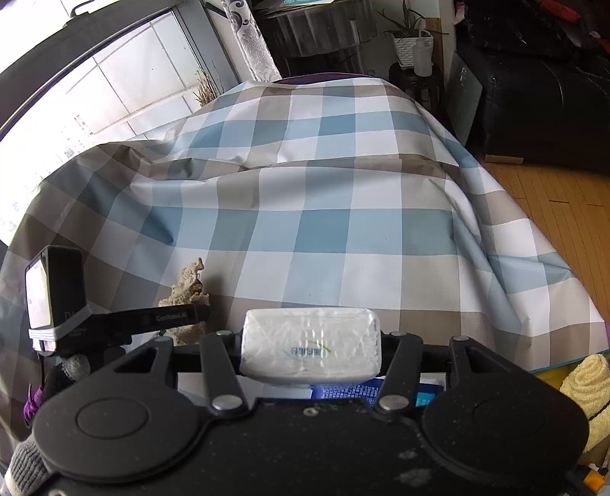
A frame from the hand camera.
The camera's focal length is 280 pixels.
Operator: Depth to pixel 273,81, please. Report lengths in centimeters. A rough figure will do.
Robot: Maybe 66 centimeters.
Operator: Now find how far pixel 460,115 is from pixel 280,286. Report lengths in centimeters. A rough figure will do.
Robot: Somewhere around 86 centimeters.
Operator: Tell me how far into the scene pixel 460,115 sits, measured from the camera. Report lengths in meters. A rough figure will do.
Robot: I'd say 0.78 meters.
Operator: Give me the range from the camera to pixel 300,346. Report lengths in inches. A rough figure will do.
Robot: Estimated at 4 inches.
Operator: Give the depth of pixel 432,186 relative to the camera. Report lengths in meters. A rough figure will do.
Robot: 0.33 meters, roughly.
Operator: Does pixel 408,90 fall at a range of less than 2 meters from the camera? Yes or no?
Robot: yes
